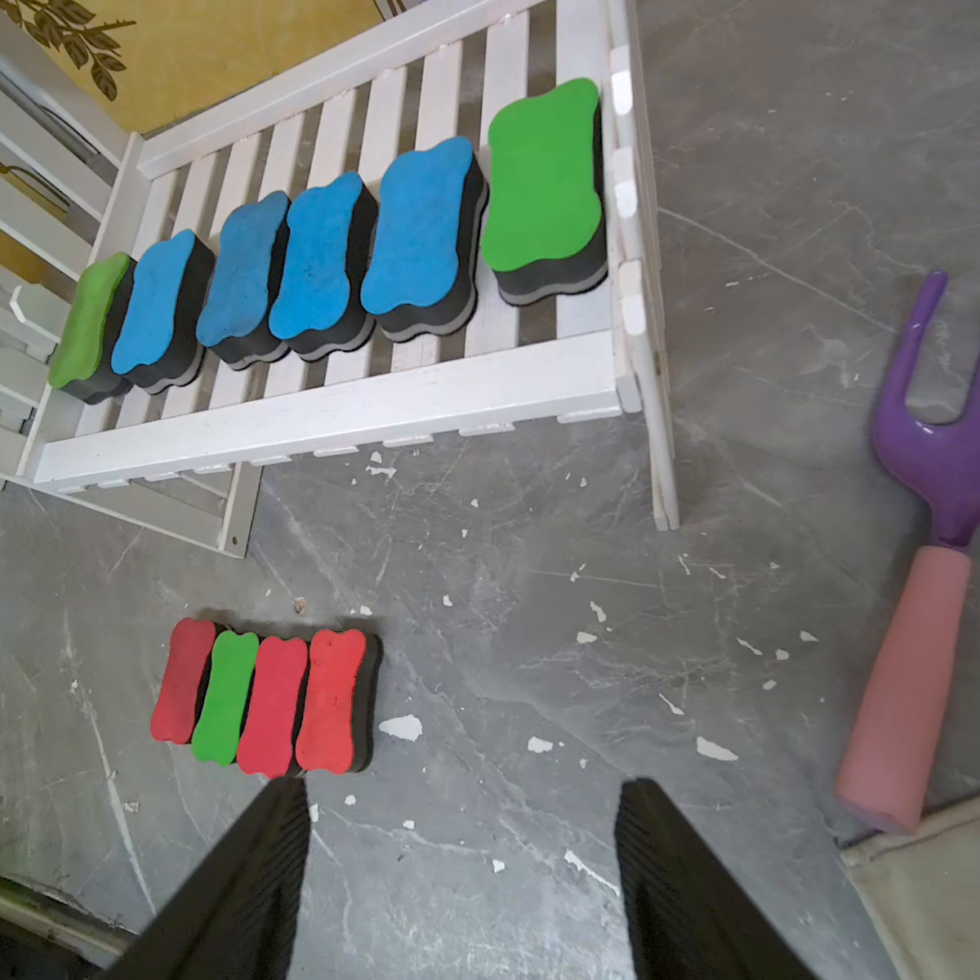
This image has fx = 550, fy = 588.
Gripper needs to go left or right to reach the red eraser at pixel <284, 655>? Tell me briefly. -> My answer: left.
Gripper needs to go left or right to reach the purple garden fork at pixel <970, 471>? Tell me briefly. -> My answer: right.
Gripper needs to go left or right to reach the blue eraser at pixel <317, 314>? Tell me briefly. -> My answer: left.
Gripper needs to go left or right to reach the pink handle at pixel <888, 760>? Tell me briefly. -> My answer: right.
How far ahead along the tool axis is the blue eraser at pixel <317, 314> from the TCP? Tell me briefly. -> 153 millimeters ahead.
